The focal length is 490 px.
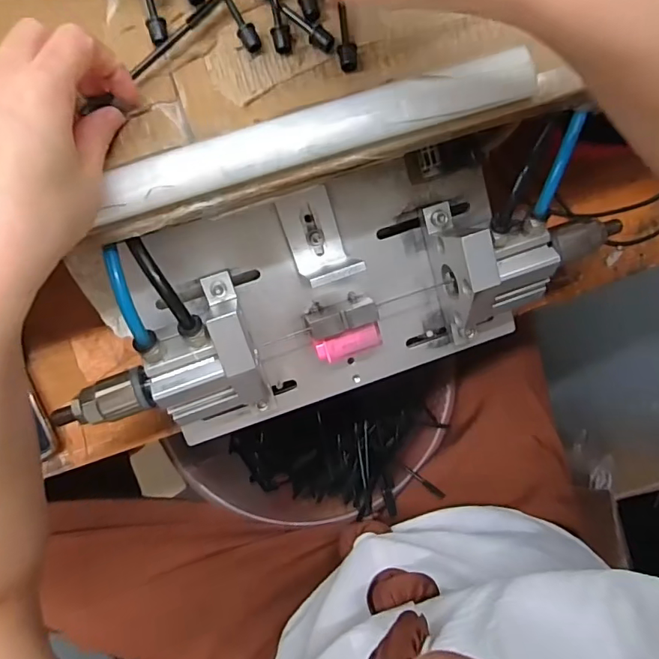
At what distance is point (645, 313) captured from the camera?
998 mm

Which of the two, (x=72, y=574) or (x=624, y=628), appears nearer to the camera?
(x=624, y=628)

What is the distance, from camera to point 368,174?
0.361 metres

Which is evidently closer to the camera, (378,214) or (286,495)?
(378,214)

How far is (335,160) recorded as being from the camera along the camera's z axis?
0.273 metres

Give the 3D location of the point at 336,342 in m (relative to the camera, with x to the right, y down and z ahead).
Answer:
(0.006, 0.010, 0.358)

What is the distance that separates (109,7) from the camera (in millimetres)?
273

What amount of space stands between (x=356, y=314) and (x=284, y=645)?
311 millimetres

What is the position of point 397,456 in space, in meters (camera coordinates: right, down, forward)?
(0.081, 0.151, 0.584)

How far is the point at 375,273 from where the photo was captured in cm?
37.6

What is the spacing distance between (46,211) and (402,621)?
10.89 inches

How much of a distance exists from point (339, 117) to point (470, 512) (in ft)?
1.332

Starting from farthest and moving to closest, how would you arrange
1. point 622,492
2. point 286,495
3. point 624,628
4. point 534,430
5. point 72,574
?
point 622,492 → point 286,495 → point 534,430 → point 72,574 → point 624,628

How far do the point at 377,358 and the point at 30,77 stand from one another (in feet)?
0.915

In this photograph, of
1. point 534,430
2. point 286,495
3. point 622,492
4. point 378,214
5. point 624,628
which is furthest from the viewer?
point 622,492

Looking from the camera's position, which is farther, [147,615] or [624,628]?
[147,615]

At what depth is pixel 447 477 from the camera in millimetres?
547

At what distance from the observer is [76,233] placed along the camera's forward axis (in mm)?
222

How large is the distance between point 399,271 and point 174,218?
0.177 m

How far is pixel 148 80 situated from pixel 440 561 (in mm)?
419

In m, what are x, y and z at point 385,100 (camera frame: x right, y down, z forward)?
(0.030, -0.122, 0.260)

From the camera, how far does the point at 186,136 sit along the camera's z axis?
27.2 centimetres

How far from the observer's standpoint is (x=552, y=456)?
1.767ft
